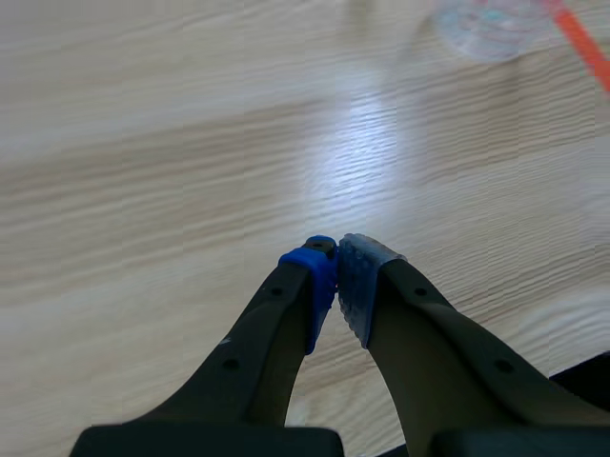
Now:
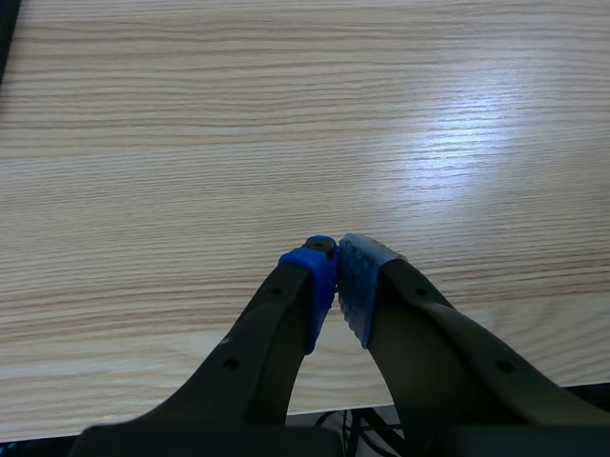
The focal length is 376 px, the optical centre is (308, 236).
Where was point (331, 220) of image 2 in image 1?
[144, 367]
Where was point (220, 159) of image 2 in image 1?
[23, 335]
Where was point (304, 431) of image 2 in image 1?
on the gripper
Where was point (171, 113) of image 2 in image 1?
out of view
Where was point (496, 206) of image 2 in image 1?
hidden
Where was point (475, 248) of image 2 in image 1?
hidden
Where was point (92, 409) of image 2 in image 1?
out of view
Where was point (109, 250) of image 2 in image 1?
out of view
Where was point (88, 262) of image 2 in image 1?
out of view
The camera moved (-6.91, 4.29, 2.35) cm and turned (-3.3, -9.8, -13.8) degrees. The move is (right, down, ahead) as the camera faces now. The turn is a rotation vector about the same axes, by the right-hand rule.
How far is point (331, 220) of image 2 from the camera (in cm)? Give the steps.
Match in image 1: (144, 367)
Lens distortion: small
Corrected for the turn = (144, 367) rotated by (3.3, 9.8, 13.8) degrees = (196, 304)
Parallax in x = 196 − 331 = -135 px
Pixels from centre = 196 − 308 = -112 px
Depth = (focal length × move right − pixels from centre × move ahead) / parallax = (376 × (-6.91) − (-112) × 2.35) / (-135) = (-2598.16 − (-263.2)) / (-135) = -2334.96 / (-135) = 17.3 cm
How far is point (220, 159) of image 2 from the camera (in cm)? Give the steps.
Match in image 1: (23, 335)
Lens distortion: small
Corrected for the turn = (23, 335) rotated by (3.3, 9.8, 13.8) degrees = (104, 248)
Parallax in x = 104 − 220 = -116 px
Pixels from centre = 104 − 308 = -204 px
Depth = (focal length × move right − pixels from centre × move ahead) / parallax = (376 × (-6.91) − (-204) × 2.35) / (-116) = (-2598.16 − (-479.4)) / (-116) = -2118.76 / (-116) = 18.3 cm
